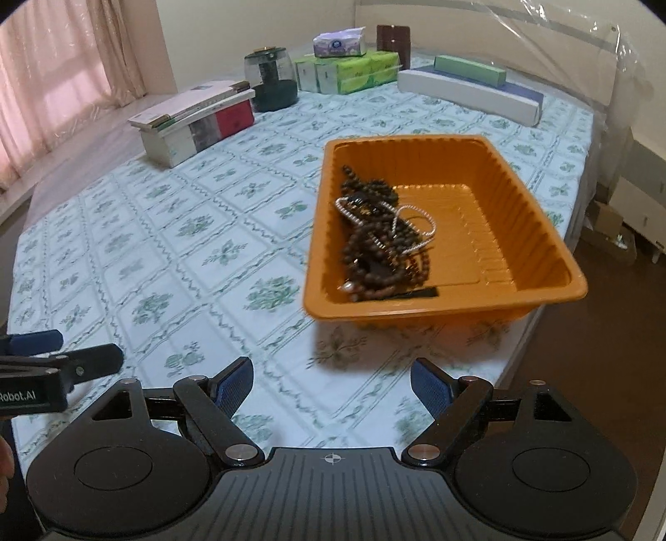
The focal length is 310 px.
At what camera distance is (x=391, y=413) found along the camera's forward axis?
0.668 ft

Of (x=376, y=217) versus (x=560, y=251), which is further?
(x=376, y=217)

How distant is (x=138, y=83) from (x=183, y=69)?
2.105 ft

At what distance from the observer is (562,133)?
1.706ft

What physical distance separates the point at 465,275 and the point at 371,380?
13.5 centimetres

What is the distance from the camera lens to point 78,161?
72.6cm

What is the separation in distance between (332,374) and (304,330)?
46 millimetres

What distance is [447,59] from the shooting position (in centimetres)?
61.9

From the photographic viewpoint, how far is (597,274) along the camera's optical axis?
886 mm

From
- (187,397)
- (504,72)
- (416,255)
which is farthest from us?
(504,72)

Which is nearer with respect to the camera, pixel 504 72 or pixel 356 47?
pixel 504 72

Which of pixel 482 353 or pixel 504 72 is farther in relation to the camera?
pixel 504 72

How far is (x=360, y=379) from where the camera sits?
0.732ft

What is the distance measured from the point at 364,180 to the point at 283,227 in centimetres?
12.1

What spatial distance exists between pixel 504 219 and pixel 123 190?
2.038ft

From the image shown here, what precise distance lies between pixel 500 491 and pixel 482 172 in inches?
14.35

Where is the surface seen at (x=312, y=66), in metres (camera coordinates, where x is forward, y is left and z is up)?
(0.660, 0.054, 0.577)

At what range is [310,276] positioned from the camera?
0.216m

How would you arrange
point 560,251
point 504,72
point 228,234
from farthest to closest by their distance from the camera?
point 504,72
point 228,234
point 560,251

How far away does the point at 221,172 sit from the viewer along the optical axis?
1.489 ft

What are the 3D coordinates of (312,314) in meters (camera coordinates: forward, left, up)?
(0.196, 0.013, -0.016)

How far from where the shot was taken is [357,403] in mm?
211

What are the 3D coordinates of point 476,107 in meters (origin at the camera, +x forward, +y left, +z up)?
(0.563, -0.324, 0.408)
